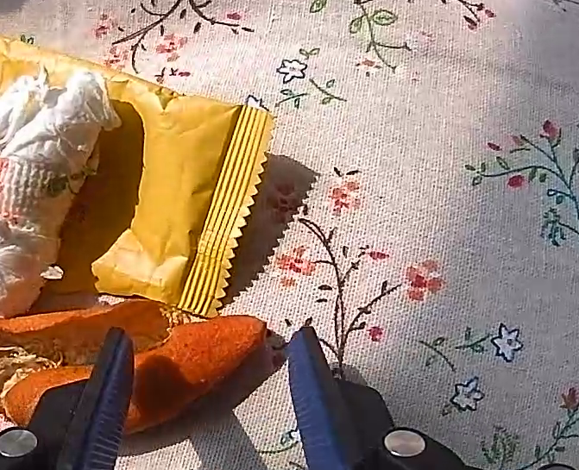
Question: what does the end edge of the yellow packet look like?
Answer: Ridged, with a zigzag cut

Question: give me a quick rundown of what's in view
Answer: A yellow wrapper, a crumpled white tissue-like wad and a curled orange piece that looks like peel sit together on the left side of a floral cloth. The tips of a dark gripper reach in from the bottom. Strong light casts sharp shadows across the cloth.

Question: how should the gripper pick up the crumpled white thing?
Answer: Pinch it gently around the middle and lift slowly, since it looks soft and could tear.

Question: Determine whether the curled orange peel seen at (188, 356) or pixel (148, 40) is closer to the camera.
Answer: The curled orange peel seen at (188, 356).

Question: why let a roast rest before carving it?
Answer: Resting lets the juices settle back into the meat so less runs out when it's cut.

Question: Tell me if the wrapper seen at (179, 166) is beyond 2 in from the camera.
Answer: Yes.

